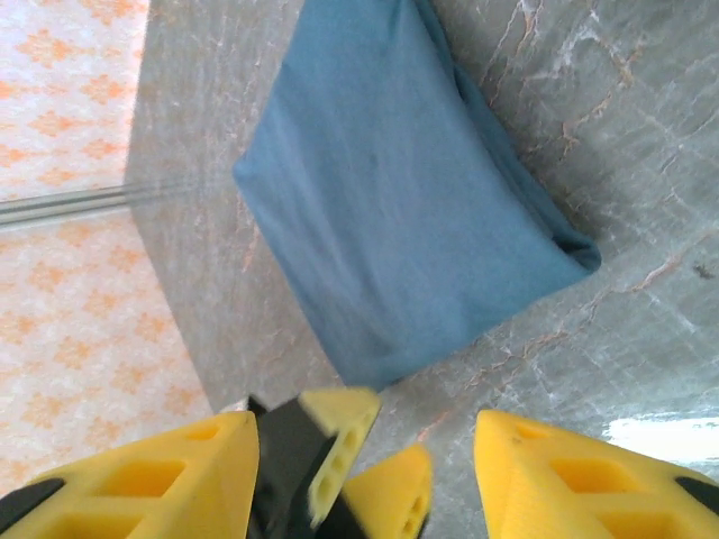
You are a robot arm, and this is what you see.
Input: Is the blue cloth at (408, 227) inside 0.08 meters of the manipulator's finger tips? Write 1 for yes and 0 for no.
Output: 0
